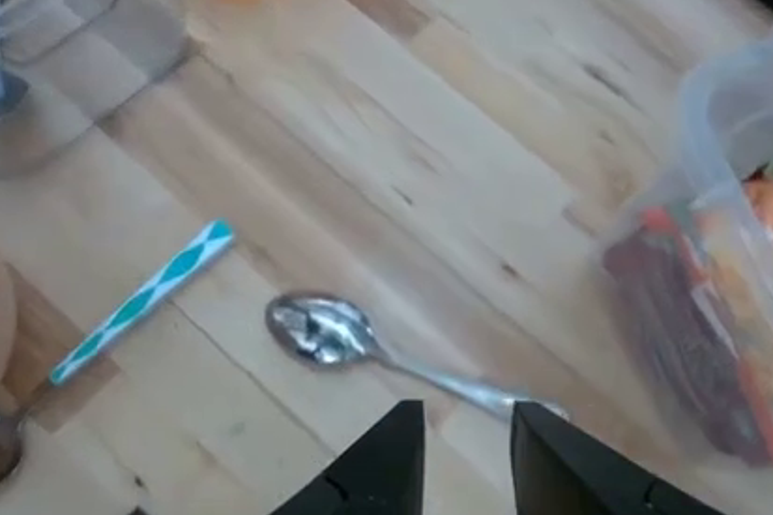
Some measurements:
Operator: How far is the teal-handled spoon near (148, 294) laterally from where the fingertips are? (in millimeters)
Robot: left by 152
Operator: Could you tell me how far to the left or right the metal spoon near (322, 332) is from the fingers? (in millimeters)
Robot: left by 62
Operator: How much reach is still needed along the approach axis to get level with the metal spoon near (322, 332)? (in millimeters) Digits only.
Robot: 216
Operator: Along the approach axis only, how far from the fingertips to the teal-handled spoon near (148, 294)? (in millimeters) Digits only.
Robot: 209
